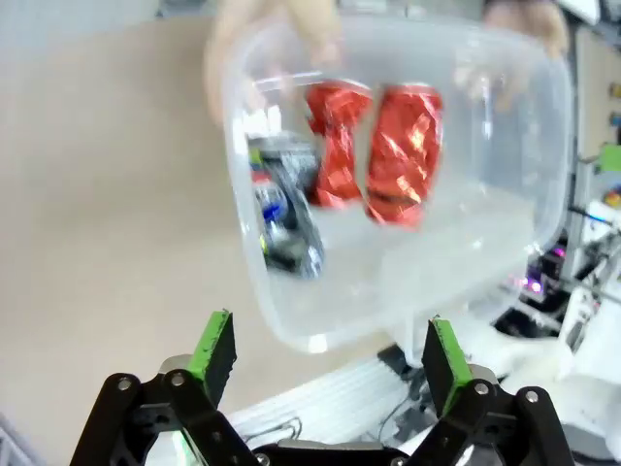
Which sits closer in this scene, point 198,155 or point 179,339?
point 198,155

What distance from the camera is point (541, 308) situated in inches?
80.68

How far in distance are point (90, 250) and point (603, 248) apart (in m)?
2.282

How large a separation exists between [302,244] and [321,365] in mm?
410

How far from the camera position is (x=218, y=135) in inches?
15.58

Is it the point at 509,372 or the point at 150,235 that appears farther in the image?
the point at 509,372

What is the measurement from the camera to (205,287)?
451 millimetres

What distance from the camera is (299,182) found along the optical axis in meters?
0.236

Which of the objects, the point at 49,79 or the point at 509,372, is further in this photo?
the point at 509,372

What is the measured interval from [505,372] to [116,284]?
804 millimetres

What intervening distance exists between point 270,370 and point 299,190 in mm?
400

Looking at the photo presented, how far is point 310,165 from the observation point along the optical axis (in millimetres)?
235

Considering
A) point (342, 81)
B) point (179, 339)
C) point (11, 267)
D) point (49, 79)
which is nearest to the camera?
point (342, 81)

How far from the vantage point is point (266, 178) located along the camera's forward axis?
0.747ft

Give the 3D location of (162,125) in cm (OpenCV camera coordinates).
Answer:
(-16.8, -12.8, 36.3)

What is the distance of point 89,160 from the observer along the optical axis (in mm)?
336

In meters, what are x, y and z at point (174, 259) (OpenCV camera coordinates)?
(-0.171, 0.027, 0.420)

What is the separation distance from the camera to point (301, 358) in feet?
1.863

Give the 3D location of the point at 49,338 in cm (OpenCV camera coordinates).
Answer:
(-35.1, 13.4, 36.7)

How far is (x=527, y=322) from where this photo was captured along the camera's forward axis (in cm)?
203.5

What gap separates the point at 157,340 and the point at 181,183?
0.219m

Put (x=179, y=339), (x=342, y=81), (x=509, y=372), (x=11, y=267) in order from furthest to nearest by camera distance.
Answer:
(x=509, y=372)
(x=179, y=339)
(x=11, y=267)
(x=342, y=81)

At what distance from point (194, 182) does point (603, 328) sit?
191.5 cm
